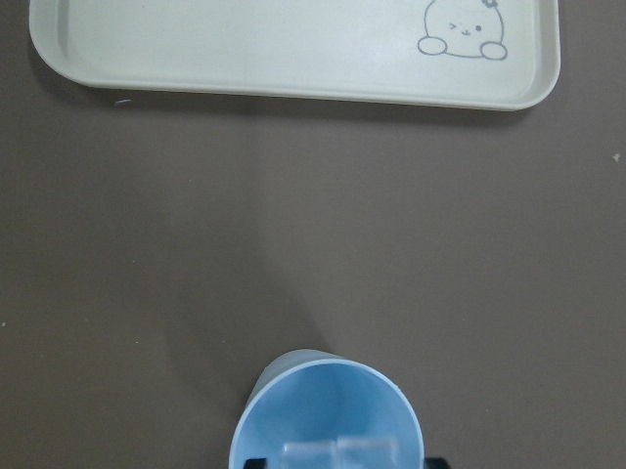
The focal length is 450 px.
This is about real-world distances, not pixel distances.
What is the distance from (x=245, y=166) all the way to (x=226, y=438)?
0.151 metres

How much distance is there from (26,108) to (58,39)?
0.041 metres

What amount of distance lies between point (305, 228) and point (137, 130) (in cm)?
10.8

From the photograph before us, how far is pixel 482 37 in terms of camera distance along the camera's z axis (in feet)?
0.946

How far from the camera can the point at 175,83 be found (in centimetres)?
25.1

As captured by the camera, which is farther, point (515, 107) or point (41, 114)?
point (515, 107)

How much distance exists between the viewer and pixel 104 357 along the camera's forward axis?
0.241m

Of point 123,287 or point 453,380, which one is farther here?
point 453,380

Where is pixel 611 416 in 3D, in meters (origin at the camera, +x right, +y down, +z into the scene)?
(0.187, 0.113, 0.283)

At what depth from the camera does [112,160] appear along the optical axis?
0.249 m

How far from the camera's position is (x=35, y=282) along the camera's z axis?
238 mm

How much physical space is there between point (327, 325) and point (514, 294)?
0.387 feet

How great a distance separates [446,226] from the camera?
0.907ft

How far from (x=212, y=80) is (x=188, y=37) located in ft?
0.093

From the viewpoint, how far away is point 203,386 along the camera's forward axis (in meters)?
0.247

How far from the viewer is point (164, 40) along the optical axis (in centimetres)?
25.7

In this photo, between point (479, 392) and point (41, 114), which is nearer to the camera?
point (41, 114)

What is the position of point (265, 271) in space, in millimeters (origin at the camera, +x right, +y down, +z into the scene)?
(-27, 19, 257)

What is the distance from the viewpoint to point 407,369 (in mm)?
266

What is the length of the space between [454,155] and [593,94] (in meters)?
0.109

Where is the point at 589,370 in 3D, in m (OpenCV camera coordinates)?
(0.172, 0.084, 0.284)
